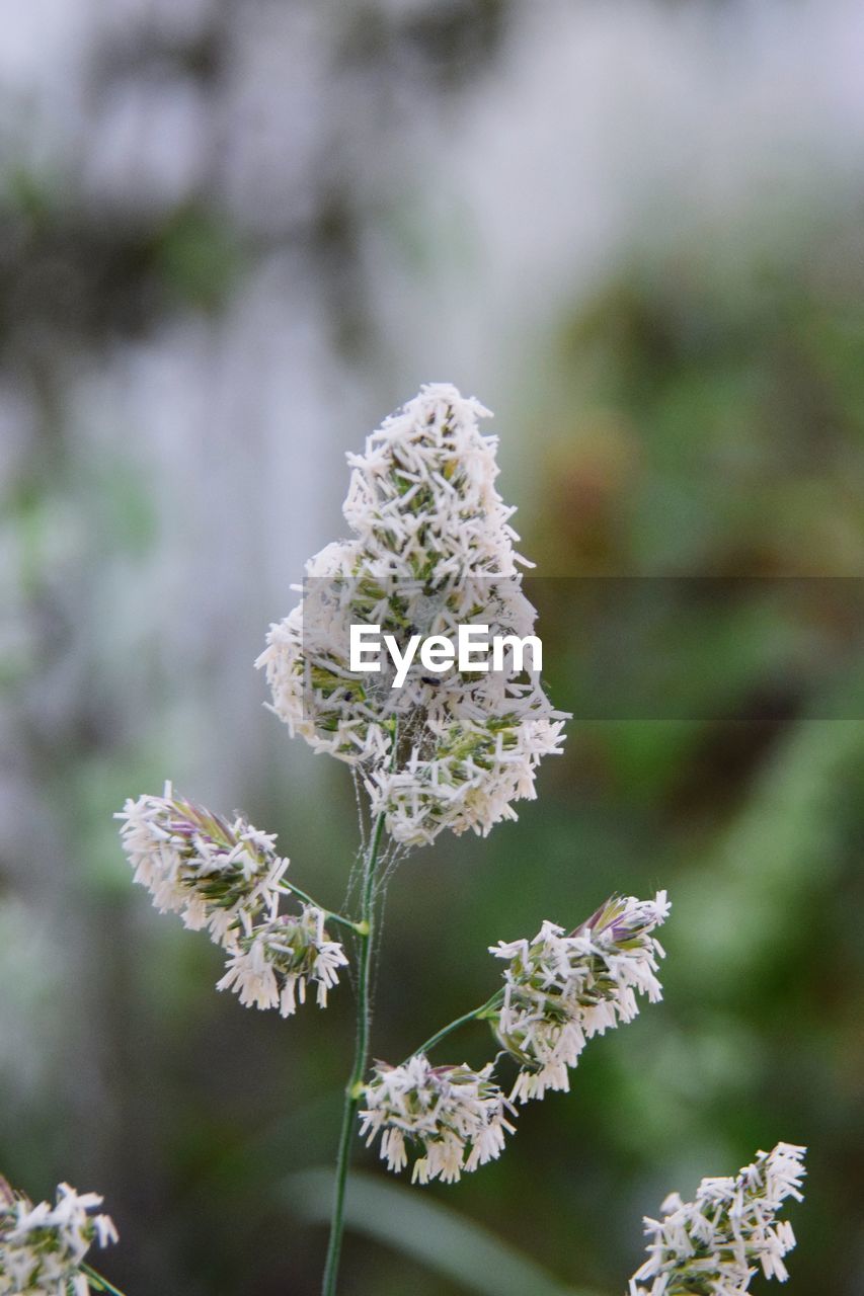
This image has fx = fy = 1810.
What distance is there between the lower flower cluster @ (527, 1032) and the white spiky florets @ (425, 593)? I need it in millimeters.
Approximately 41 mm.

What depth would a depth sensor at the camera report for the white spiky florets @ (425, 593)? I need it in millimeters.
Approximately 160 mm.

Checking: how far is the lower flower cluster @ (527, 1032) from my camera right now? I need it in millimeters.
Approximately 163 mm.

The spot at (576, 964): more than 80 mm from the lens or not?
Yes.

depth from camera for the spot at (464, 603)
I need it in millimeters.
Approximately 160 mm.

